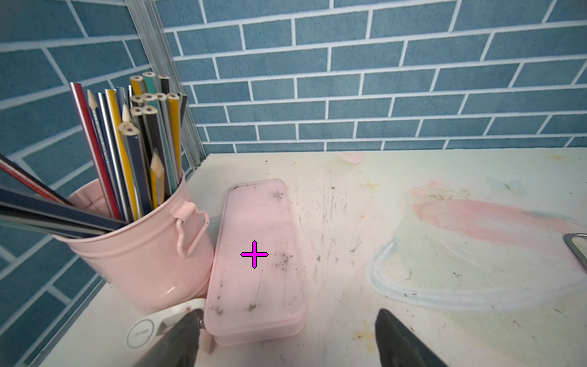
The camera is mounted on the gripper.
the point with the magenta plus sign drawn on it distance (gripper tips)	13 cm.
